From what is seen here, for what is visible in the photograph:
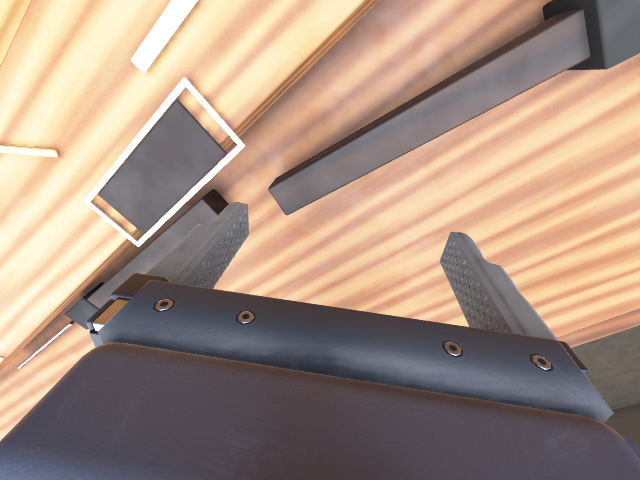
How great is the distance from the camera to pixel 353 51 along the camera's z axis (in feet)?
0.748

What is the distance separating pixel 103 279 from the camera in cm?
38.1

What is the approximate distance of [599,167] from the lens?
9.88 inches

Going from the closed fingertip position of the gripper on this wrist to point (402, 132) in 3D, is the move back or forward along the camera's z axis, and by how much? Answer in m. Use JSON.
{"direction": "forward", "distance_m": 0.051}

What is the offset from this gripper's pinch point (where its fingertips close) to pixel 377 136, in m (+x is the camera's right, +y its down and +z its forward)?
(0.029, -0.074, 0.055)

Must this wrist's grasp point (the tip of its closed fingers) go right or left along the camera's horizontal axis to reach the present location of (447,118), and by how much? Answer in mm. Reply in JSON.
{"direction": "right", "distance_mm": 77}

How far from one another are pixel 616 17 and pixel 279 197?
23.7 cm

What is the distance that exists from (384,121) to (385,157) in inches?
1.03

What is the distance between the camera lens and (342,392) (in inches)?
2.20

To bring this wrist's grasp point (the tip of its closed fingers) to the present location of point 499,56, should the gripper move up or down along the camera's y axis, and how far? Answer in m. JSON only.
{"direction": "up", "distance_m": 0.114}

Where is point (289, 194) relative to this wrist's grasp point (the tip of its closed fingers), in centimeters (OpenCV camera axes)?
(-4.1, -3.5, 8.5)

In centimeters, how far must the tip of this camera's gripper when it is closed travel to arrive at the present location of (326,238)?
15.1

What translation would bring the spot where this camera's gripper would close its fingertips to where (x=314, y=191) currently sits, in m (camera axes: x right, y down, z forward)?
(-0.019, -0.037, 0.082)

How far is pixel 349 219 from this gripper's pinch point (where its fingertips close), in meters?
0.139

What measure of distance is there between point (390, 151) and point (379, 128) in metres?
0.019

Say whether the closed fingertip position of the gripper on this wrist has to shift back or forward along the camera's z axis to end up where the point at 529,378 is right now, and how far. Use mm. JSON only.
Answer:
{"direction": "back", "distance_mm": 99}

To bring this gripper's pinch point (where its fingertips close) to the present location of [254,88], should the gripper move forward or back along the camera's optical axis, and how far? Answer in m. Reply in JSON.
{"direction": "forward", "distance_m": 0.021}

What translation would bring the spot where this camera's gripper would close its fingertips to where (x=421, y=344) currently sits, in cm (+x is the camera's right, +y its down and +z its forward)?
(1.0, 2.9, -9.4)

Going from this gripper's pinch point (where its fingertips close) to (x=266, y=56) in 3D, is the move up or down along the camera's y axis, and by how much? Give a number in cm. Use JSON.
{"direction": "up", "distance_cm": 10.7}

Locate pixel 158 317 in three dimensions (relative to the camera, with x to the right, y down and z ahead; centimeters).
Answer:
(-3.8, 1.8, 6.8)
